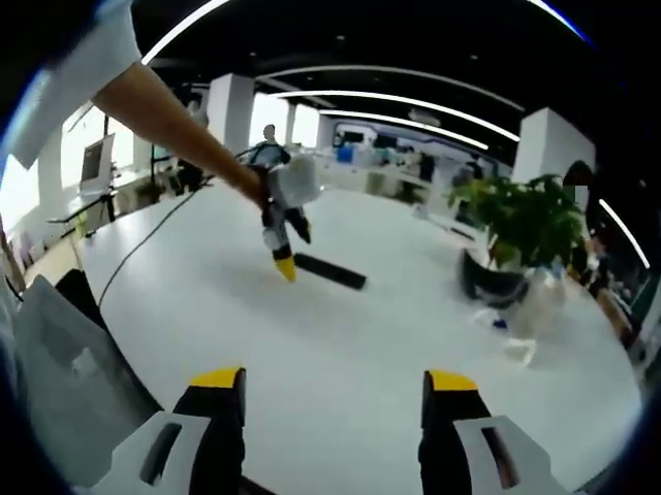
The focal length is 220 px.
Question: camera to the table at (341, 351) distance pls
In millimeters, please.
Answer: Estimated at 262 mm.

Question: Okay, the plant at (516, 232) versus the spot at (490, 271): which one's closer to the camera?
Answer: The plant at (516, 232) is nearer the lens.

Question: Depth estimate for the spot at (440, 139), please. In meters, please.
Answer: 4.506 m from the camera.

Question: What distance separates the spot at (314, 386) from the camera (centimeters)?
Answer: The depth is 21.4 cm.

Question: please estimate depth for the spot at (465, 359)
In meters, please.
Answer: Depth: 0.260 m.

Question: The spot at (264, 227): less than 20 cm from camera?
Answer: no

